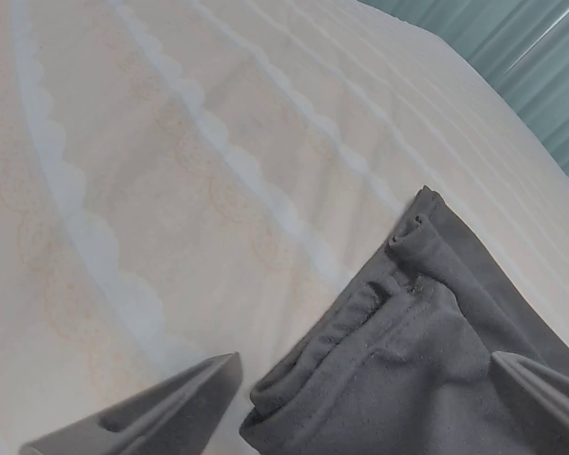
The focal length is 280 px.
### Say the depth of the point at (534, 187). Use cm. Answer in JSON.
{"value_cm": 36.1}

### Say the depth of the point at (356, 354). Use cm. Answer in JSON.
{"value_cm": 10.3}

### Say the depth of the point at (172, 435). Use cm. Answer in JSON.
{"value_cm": 6.2}

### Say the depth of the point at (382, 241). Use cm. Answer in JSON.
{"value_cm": 15.7}

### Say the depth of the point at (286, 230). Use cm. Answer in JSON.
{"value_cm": 13.8}

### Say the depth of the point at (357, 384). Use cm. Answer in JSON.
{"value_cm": 9.8}

